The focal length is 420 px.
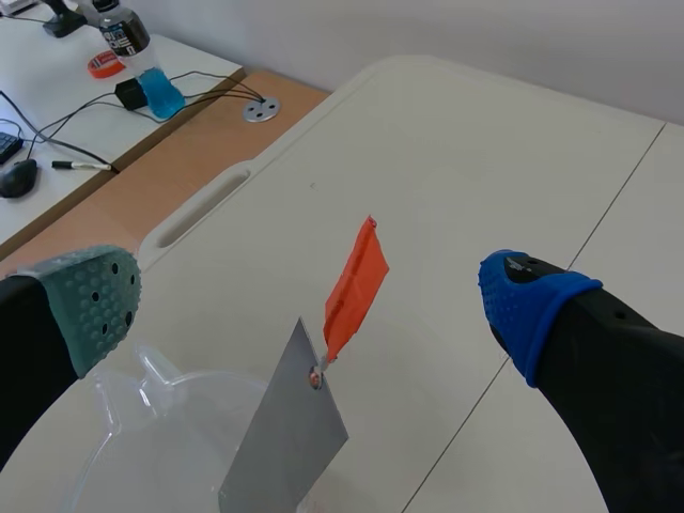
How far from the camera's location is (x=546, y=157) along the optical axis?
0.324 m

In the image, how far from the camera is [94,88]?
0.944m

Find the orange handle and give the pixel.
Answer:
(356, 281)

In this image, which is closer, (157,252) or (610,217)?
(610,217)

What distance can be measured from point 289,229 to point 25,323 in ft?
0.846

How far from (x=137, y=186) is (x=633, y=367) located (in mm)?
803

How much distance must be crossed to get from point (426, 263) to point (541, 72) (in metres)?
0.356

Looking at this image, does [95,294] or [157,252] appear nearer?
[95,294]

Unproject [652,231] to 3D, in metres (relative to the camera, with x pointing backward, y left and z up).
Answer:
(-0.273, -0.201, 0.015)

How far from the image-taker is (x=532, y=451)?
216 mm

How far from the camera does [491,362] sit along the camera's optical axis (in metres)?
0.245

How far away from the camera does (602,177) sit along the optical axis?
0.999ft

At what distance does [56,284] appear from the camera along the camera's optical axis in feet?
0.269

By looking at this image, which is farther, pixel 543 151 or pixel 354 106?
pixel 354 106

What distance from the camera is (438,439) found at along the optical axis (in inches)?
8.94

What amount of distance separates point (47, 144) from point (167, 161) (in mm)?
298

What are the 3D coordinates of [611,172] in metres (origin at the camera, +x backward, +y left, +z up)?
(-0.305, -0.194, 0.060)

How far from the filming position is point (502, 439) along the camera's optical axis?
0.726 feet
